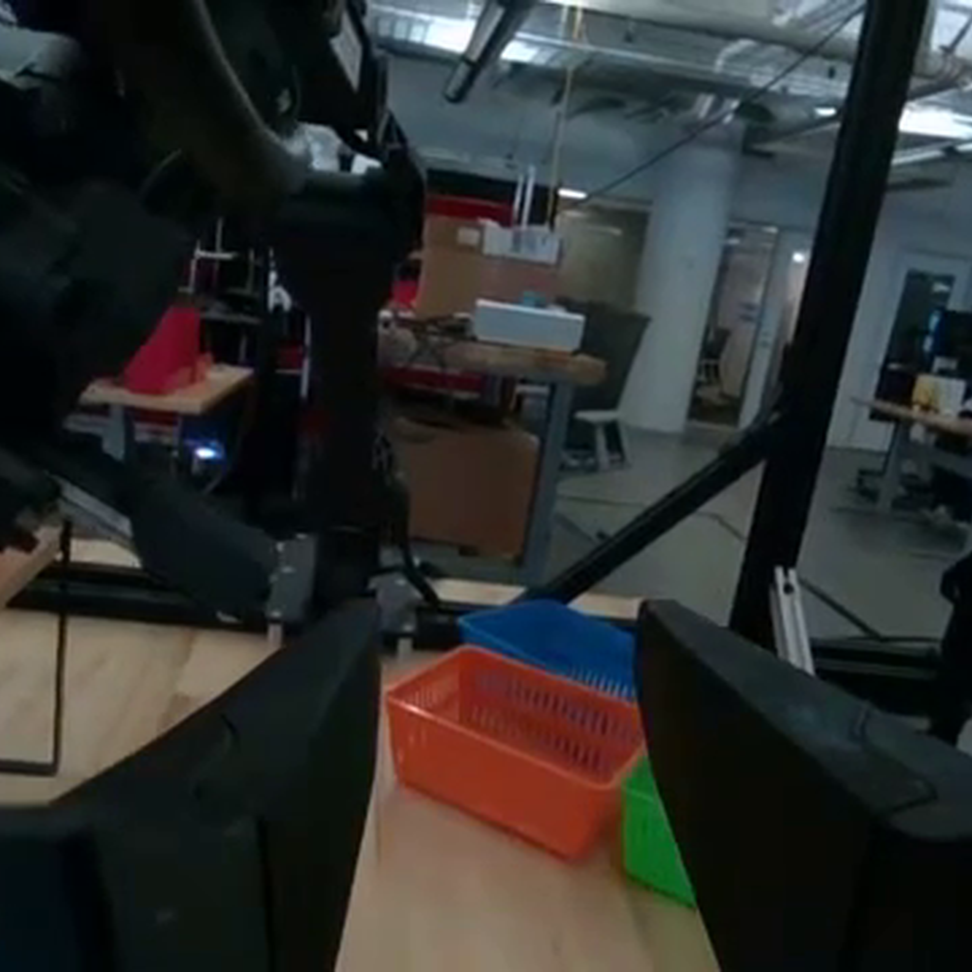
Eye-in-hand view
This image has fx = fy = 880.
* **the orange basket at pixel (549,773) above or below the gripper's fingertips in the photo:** below
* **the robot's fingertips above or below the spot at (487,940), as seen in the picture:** above
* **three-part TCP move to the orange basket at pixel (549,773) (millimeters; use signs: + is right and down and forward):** [49, 259, 312]
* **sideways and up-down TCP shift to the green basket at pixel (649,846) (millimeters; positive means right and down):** [103, 292]
